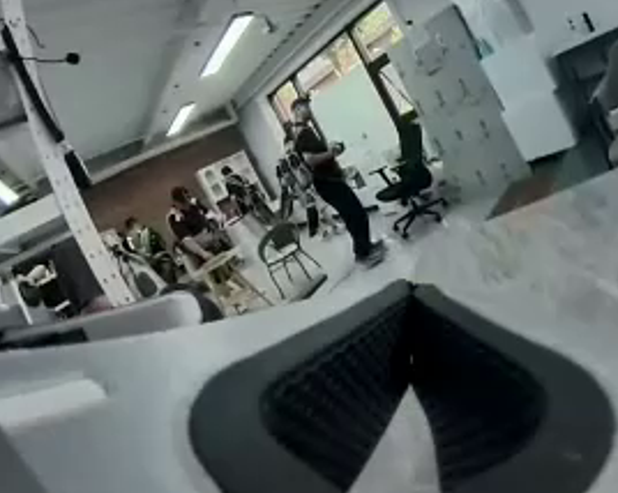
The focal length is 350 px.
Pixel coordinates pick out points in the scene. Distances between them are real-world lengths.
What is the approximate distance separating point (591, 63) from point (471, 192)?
5.540 ft

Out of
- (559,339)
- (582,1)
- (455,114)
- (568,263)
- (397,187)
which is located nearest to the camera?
(559,339)

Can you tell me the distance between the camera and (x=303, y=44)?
165.51 inches

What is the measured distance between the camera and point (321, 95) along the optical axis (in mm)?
4889

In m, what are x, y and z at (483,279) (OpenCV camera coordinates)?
(0.216, 0.054, 0.425)

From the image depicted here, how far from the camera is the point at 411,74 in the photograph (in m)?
2.918

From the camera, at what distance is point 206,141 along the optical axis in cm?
513.9

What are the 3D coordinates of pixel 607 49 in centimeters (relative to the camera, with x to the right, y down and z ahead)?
(222.9, -135.6, 169.0)

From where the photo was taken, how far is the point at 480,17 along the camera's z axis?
2173 mm

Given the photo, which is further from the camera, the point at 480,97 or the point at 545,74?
the point at 480,97

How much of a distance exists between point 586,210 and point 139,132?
215.73 inches

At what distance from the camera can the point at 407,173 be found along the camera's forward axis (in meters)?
3.468

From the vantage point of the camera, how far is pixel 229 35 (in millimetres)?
2831

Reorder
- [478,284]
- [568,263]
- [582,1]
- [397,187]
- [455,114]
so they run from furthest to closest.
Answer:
1. [397,187]
2. [455,114]
3. [582,1]
4. [478,284]
5. [568,263]

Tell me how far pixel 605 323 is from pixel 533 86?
262.9cm

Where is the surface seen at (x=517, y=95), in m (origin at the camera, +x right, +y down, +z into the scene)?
(1.617, -1.117, 2.217)

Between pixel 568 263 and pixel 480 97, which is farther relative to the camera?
pixel 480 97

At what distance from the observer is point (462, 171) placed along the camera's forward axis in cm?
313.8

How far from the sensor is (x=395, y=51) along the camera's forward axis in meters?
2.898

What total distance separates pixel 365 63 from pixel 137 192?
369.5 centimetres

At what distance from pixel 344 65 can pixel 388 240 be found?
7.977 feet

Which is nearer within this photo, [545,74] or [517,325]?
[517,325]

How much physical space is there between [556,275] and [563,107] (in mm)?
2537
